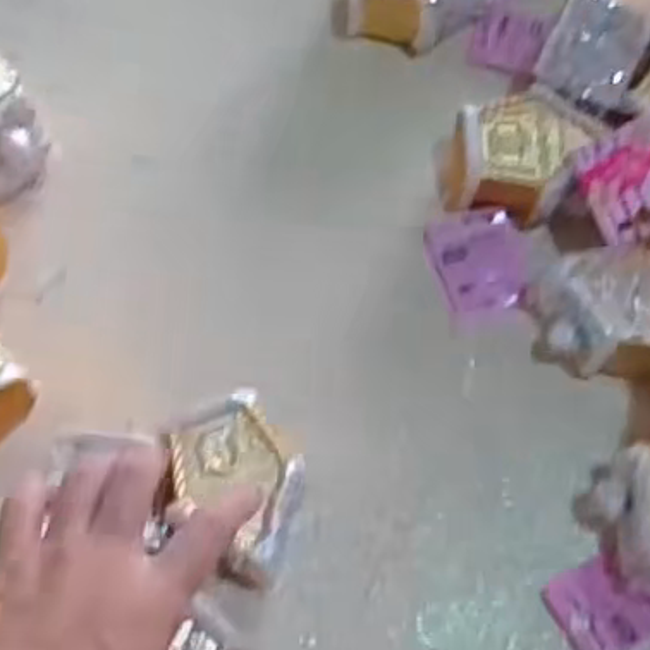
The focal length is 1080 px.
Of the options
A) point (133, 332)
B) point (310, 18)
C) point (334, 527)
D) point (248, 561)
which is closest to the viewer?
point (248, 561)

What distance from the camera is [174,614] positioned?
0.412 m

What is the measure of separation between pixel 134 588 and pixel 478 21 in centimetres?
40.7

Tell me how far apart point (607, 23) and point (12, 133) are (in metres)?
0.318

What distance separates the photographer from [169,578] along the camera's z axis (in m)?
0.414

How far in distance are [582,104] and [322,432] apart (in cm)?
22.4

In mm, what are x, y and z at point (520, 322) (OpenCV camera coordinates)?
(104, -2, 577)

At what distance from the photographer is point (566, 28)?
0.571 metres

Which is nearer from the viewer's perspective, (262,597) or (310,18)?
(262,597)

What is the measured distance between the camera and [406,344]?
579 mm

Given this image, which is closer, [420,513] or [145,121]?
[420,513]

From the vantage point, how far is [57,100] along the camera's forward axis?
2.080 feet

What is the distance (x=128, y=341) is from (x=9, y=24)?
0.210 meters

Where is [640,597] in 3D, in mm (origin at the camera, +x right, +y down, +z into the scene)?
(153, 132, 526)

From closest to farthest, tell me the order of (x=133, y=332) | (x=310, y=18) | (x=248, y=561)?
1. (x=248, y=561)
2. (x=133, y=332)
3. (x=310, y=18)

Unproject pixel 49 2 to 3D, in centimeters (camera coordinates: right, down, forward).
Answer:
(-16.9, -19.7, 65.7)

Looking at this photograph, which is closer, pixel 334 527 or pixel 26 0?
pixel 334 527

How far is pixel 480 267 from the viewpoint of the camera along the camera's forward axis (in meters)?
0.594

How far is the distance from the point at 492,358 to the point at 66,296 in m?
0.234

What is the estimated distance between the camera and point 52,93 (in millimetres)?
636

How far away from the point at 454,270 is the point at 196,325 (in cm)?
14.8

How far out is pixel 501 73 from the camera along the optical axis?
0.641 metres

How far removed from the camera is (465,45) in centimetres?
64.5
